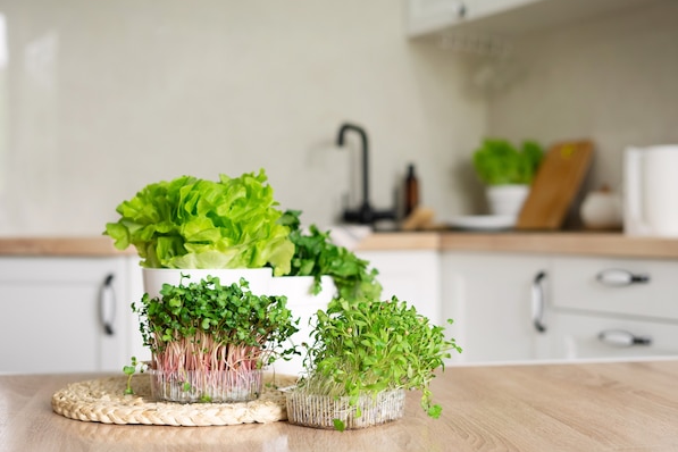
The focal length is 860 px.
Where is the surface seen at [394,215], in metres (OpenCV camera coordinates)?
(0.22, -0.04, 3.39)

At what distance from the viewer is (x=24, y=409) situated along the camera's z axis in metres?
0.88

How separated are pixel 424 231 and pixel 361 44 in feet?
2.61

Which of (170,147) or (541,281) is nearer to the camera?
(541,281)

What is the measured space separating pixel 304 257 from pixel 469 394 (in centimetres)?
25

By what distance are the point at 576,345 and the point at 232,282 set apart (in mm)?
1884

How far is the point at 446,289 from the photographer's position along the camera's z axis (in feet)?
9.57

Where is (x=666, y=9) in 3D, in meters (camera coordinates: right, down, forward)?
(1.11, -0.74, 2.95)

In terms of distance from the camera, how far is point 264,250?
2.89 ft

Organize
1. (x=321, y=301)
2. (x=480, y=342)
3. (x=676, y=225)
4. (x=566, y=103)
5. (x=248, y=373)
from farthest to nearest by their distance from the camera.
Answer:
(x=566, y=103)
(x=480, y=342)
(x=676, y=225)
(x=321, y=301)
(x=248, y=373)

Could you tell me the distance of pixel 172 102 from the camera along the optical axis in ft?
10.2

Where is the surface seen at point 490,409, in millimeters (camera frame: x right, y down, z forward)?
(151, 183, 860)

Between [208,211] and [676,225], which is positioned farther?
[676,225]

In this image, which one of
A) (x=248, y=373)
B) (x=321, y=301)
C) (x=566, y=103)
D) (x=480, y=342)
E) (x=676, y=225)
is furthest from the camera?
(x=566, y=103)

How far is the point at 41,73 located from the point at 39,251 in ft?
2.52

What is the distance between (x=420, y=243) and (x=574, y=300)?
1.92 ft

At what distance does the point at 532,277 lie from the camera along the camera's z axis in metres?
2.63

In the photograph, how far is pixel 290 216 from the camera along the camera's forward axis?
3.52ft

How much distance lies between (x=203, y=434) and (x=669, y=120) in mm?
2570

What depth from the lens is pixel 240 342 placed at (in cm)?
80

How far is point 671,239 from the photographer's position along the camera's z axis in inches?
86.4

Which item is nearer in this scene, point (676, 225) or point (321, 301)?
point (321, 301)

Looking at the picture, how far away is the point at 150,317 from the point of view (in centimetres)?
81
